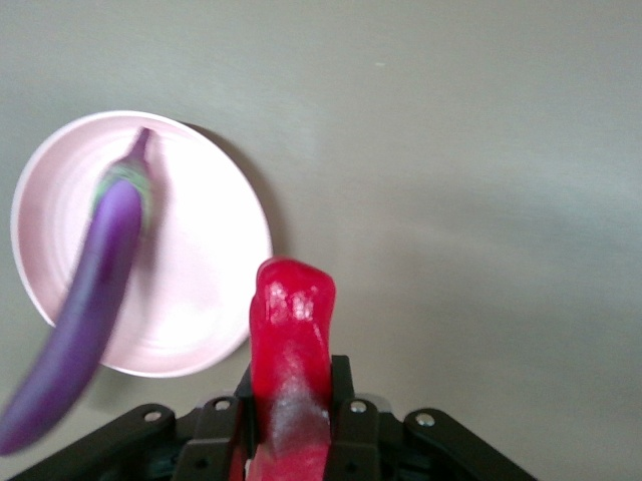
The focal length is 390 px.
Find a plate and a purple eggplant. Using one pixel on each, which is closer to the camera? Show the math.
Plate: pixel (201, 290), depth ≈ 29.8 cm
Purple eggplant: pixel (96, 290), depth ≈ 25.9 cm
Depths: 25.9 < 29.8
Closer to the camera: purple eggplant
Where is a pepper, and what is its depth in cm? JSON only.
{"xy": [290, 351], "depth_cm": 12.0}
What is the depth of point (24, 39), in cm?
28.5
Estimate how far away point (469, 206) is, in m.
0.269
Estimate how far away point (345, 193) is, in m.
0.277
